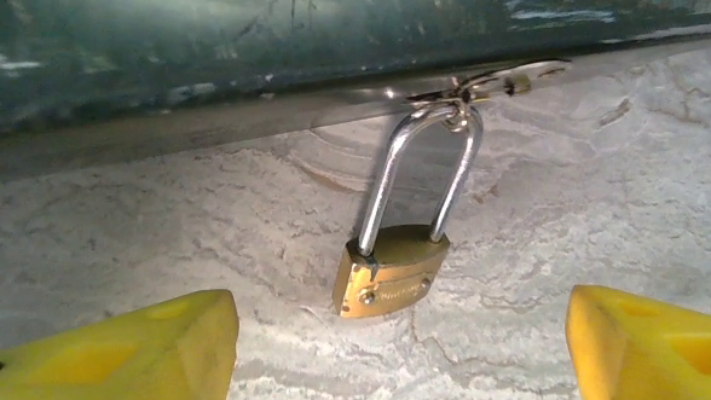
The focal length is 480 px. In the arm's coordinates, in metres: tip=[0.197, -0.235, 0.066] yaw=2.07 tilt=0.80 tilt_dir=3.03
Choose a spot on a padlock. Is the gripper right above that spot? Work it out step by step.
Padlock: pixel (391, 265)
Where the gripper would land: (300, 280)
Offset right in the picture: about 0.014 m
Offset up in the picture: about 0.007 m
Picture right, in the arm's axes = (cos(yaw), sin(yaw)) = (cos(2.07), sin(2.07)) = (-0.479, 0.878)
Picture up, in the arm's axes = (-sin(yaw), cos(yaw)) = (-0.878, -0.479)
Move = offset right * picture right + offset up * picture up = 0.014 * (-0.479, 0.878) + 0.007 * (-0.878, -0.479) = (-0.013, 0.009) m
Goal = tip + move = (0.197, -0.235) + (-0.013, 0.009) = (0.184, -0.226) m
Distance to move = sqrt((-0.013)^2 + 0.009^2) = 0.016 m
Lined up (within 0.02 m)? 0.016 < 0.02, so yes
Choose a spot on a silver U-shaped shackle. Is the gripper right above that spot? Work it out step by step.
Silver U-shaped shackle: pixel (423, 117)
Where the gripper would land: (300, 280)
Offset right in the picture: about 0.007 m
Offset up in the picture: about 0.040 m
Picture right, in the arm's axes = (cos(yaw), sin(yaw)) = (cos(2.07), sin(2.07)) = (-0.479, 0.878)
Picture up, in the arm's axes = (-sin(yaw), cos(yaw)) = (-0.878, -0.479)
Move = offset right * picture right + offset up * picture up = 0.007 * (-0.479, 0.878) + 0.040 * (-0.878, -0.479) = (-0.038, -0.013) m
Goal = tip + move = (0.197, -0.235) + (-0.038, -0.013) = (0.159, -0.248) m
Distance to move = sqrt((-0.038)^2 + (-0.013)^2) = 0.040 m
Lined up (within 0.02 m)? 0.040 >= 0.02, so no
